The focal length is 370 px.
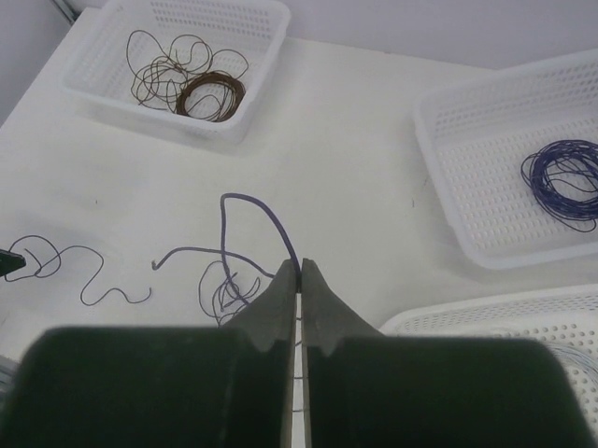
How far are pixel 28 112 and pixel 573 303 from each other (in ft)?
3.23

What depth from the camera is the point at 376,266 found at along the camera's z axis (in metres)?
0.53

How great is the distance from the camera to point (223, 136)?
0.60 metres

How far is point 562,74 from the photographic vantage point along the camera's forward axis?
0.52 m

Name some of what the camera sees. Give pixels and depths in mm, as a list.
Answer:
- purple coil [561,177]: 539 mm
- tilted basket [439,140]: 574 mm

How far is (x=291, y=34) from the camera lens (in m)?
0.71

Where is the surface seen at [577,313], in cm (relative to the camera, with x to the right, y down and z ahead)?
(35.8, 10.9, 46.5)

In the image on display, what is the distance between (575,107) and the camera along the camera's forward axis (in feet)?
1.86

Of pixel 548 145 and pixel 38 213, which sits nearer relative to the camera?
pixel 548 145

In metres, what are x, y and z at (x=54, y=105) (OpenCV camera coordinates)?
(-0.494, -0.247, 0.726)

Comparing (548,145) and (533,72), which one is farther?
(548,145)

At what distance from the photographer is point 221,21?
2.193ft

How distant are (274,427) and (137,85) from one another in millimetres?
785

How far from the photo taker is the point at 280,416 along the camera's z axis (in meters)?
0.07

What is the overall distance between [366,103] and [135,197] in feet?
1.42

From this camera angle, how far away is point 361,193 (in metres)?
0.57

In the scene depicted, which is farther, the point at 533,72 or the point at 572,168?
the point at 572,168

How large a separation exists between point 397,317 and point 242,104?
367 mm
